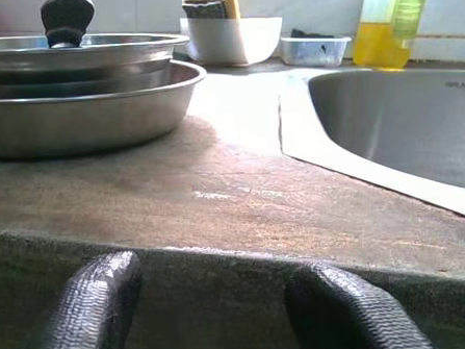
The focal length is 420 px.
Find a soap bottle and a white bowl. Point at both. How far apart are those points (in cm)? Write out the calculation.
Soap bottle: at (393, 4), depth ≈ 51.8 cm
White bowl: at (231, 43), depth ≈ 52.3 cm
Offset in the image plane ≈ 20.4 cm
Depth offset = 52.3 − 51.8 = 0.5 cm
Straight-line distance = √(offset in the image plane² + depth offset²) = √(20.4² + 0.5²) = 20.4 cm
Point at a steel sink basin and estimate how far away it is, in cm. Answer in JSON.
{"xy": [428, 134], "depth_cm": 57.0}
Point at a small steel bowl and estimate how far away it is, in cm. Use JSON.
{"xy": [17, 127], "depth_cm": 19.4}
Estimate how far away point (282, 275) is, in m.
0.13
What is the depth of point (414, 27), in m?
0.53
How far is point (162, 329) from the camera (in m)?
0.15
